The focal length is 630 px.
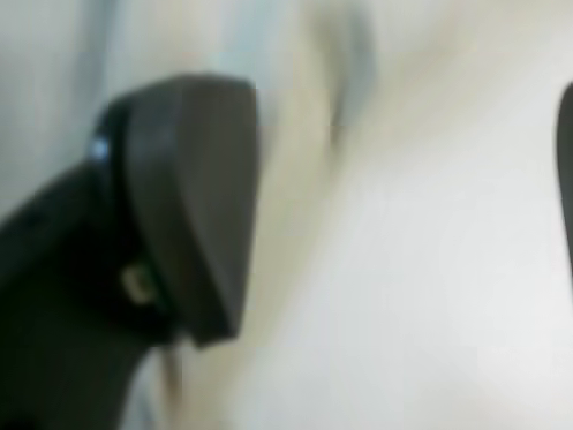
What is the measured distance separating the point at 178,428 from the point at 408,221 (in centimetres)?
9.6

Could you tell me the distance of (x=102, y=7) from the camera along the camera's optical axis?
207 mm

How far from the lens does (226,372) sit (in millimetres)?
207

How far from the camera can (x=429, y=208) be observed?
0.21 metres

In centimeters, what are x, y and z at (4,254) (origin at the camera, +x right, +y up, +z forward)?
(-3.0, -0.4, 7.6)

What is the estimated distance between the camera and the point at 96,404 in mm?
86

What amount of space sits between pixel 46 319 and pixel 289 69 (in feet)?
0.49

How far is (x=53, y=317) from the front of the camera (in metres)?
0.08

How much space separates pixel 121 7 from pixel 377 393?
0.487 feet

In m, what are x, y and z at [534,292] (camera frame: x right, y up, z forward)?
(0.088, -0.028, 0.215)

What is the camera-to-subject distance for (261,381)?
0.21m

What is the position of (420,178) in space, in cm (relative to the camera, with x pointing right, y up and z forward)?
(4.6, 1.3, 21.3)

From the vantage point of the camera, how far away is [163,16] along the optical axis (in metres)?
0.21

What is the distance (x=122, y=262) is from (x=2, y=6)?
15.2 cm

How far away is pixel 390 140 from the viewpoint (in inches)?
8.38

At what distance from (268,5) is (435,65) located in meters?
0.06

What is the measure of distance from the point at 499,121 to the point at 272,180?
83 mm

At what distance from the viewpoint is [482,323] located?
0.21m
